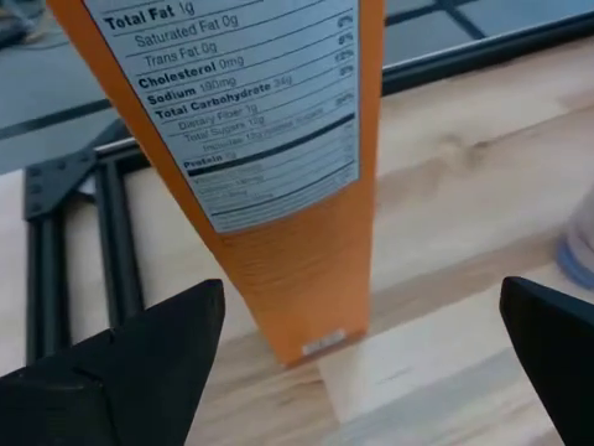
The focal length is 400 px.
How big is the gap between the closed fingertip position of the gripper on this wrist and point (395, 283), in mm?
212

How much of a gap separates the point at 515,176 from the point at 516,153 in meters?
0.030

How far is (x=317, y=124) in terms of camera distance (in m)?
0.110

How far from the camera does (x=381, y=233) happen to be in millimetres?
335

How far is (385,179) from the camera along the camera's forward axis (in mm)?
366

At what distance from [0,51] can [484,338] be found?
265.4cm

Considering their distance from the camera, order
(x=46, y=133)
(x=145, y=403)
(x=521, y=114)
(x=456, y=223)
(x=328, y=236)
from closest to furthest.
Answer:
(x=145, y=403), (x=328, y=236), (x=456, y=223), (x=521, y=114), (x=46, y=133)

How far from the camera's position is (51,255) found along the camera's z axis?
1.110 feet

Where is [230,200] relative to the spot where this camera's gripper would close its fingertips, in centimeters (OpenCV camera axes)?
(-3.8, -2.7, 1.5)

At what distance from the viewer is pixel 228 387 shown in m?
0.280

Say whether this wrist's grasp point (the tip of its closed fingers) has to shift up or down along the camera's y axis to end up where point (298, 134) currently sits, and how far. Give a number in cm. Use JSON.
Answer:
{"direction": "up", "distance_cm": 4.4}

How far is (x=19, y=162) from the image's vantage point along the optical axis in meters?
1.687

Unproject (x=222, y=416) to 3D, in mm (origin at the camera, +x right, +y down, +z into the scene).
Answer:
(-50, 130, 270)

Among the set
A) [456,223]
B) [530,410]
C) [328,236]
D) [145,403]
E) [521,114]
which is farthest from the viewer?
[521,114]

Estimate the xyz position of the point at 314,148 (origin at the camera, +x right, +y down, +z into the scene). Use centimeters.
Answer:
(0.5, -2.2, 11.7)

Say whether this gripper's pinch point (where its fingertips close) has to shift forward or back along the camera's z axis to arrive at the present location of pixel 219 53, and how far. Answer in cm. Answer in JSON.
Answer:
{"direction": "back", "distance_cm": 2.3}

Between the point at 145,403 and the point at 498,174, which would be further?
the point at 498,174

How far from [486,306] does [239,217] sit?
0.237 metres

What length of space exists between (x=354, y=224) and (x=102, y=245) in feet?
0.839

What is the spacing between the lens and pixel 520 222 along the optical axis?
327 millimetres

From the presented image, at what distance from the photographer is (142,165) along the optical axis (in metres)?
0.400

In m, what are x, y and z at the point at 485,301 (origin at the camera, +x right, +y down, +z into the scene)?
(0.144, 0.060, 0.293)

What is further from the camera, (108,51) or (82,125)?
(82,125)

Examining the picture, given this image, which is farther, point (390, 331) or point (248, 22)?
point (390, 331)

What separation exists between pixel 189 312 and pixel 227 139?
1.74 inches

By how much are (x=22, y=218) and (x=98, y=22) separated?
1.123 feet

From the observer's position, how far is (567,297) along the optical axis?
0.085 metres
